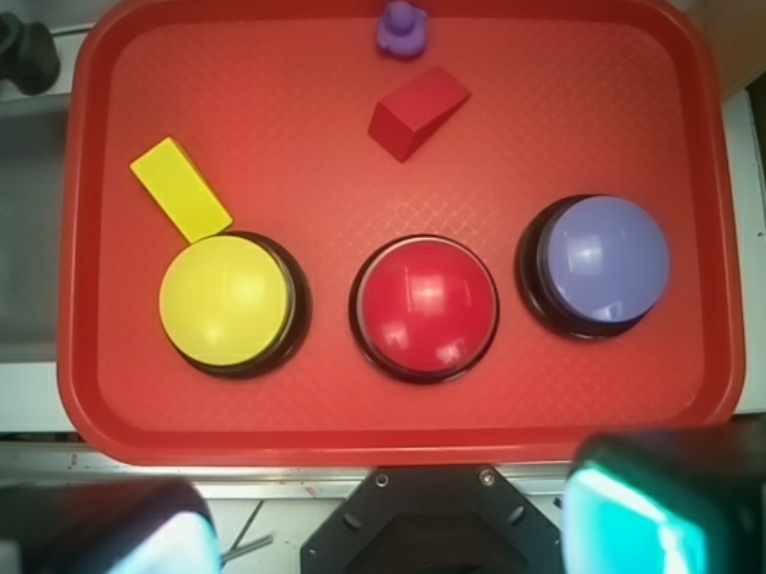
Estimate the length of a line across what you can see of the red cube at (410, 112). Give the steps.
Physical size ≈ 6.3 cm
Endpoints: (379, 144), (449, 74)
Size in pixels = sqrt((449 - 379)^2 + (144 - 74)^2) = 99 px
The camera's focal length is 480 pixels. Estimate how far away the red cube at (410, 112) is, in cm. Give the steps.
Distance = focal length * physical size / size in pixels = 480 * 6.3 / 99 = 30.5 cm
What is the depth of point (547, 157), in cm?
30.1
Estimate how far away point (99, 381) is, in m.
0.287
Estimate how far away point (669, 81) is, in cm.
30.6
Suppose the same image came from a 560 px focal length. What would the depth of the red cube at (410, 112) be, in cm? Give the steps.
Distance = focal length * physical size / size in pixels = 560 * 6.3 / 99 = 35.6 cm
